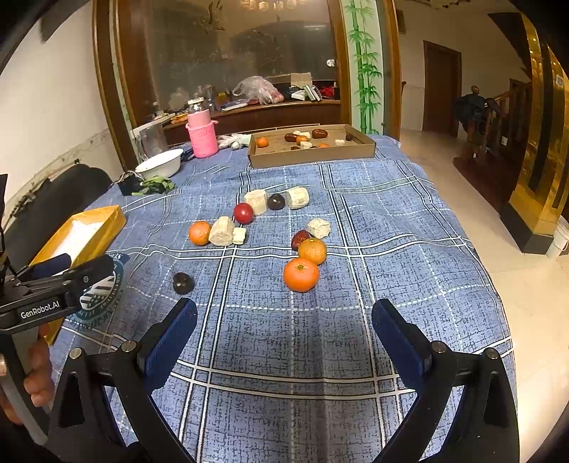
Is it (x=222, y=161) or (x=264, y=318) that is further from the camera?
(x=222, y=161)

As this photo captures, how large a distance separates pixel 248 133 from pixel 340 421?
1.047 m

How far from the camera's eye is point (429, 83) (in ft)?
8.515

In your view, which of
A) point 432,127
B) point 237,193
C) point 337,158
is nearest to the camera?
point 237,193

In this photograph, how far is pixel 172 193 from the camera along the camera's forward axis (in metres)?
0.430

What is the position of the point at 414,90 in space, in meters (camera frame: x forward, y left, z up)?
(2.820, -2.439, 2.713)

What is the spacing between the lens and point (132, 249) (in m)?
0.304

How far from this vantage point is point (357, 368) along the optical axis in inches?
5.82

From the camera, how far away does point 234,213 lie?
12.33 inches

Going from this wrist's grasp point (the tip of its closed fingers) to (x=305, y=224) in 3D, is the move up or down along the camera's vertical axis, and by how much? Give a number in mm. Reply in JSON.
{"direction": "up", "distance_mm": 55}

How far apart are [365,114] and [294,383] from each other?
1.196m

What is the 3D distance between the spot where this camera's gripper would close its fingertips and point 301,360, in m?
0.075

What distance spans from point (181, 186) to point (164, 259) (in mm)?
256

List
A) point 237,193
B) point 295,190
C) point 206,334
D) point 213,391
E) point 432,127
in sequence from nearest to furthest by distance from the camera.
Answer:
point 213,391
point 206,334
point 295,190
point 237,193
point 432,127

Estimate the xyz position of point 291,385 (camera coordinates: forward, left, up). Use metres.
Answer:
(0.145, -0.007, -0.117)

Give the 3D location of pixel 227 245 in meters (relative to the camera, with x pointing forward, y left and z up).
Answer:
(0.285, 0.074, -0.010)

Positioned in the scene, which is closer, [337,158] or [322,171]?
[322,171]

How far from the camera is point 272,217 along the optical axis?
0.326 m

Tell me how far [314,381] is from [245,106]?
3.545 ft

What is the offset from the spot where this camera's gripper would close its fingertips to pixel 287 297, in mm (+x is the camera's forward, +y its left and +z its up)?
(85, -4, -24)

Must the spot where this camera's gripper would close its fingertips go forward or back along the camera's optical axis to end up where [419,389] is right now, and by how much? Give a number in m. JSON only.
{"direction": "back", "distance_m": 0.078}

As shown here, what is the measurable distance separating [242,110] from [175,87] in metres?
0.606

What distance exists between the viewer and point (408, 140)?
2889 millimetres

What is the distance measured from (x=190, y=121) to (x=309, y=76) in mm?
769

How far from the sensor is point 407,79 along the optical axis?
107.41 inches

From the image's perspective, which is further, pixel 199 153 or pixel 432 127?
pixel 432 127

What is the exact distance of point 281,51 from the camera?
830mm
